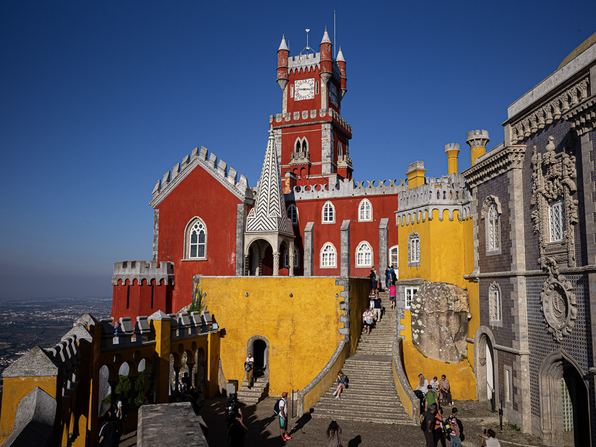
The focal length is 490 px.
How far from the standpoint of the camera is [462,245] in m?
20.8

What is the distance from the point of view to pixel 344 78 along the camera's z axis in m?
43.2

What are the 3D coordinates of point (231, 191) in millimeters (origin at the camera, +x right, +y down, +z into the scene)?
(-3823, -1832, 28266)

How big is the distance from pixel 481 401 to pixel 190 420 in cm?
1619

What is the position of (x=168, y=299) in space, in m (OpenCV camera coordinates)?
(-7.48, 4.41, 28.50)

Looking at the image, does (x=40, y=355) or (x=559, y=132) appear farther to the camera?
(x=559, y=132)

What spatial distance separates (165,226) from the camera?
29.6 metres

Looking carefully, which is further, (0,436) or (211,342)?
(211,342)

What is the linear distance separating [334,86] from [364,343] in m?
25.5

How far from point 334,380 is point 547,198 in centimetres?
1026

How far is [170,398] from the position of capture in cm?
1813

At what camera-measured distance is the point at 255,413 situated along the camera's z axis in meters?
18.6

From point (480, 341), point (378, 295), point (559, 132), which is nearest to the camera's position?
point (559, 132)

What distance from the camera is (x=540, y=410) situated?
48.1 ft

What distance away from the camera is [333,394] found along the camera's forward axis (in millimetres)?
18141

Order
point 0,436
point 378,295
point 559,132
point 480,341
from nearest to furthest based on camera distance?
point 0,436 < point 559,132 < point 480,341 < point 378,295

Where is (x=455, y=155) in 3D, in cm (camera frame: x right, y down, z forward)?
(731, -318, 2247)

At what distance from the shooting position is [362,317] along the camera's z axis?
2320cm

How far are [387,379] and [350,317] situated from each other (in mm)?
3372

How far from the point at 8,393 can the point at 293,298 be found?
13419 mm

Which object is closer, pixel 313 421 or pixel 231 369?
pixel 313 421

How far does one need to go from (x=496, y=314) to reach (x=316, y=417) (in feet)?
24.8

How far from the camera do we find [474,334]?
19486 mm
